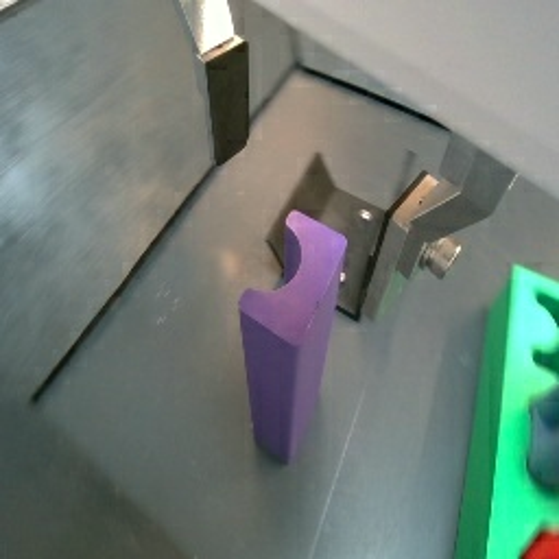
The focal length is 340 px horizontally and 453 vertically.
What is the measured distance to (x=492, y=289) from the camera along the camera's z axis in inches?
14.04

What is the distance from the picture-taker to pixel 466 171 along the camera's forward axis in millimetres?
87

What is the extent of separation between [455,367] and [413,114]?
305mm

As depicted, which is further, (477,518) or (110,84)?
(110,84)

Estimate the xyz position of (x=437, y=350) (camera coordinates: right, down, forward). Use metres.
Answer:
(0.157, 0.049, 0.325)

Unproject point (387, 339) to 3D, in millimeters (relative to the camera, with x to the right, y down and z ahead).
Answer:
(111, 42, 330)

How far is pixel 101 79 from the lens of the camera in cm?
35.7

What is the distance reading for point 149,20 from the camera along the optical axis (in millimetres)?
395

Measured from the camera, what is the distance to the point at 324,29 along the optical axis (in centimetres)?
7.9

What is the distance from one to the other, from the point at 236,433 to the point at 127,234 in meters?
0.194

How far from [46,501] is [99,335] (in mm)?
127

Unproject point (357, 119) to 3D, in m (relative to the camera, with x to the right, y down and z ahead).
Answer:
(0.121, -0.177, 0.493)

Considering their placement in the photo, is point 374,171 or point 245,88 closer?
point 245,88

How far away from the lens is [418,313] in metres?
0.344

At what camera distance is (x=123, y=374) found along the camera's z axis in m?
0.314

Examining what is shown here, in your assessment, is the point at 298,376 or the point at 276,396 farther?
the point at 276,396

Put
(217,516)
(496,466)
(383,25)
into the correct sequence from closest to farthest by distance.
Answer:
(383,25)
(496,466)
(217,516)

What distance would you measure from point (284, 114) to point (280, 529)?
1.323 ft

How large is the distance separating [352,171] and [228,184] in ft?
0.525

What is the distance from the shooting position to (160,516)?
0.859ft

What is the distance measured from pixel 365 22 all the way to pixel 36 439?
312 mm

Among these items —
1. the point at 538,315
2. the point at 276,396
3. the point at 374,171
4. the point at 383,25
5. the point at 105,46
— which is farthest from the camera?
the point at 374,171

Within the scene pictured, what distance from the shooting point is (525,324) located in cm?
27.9
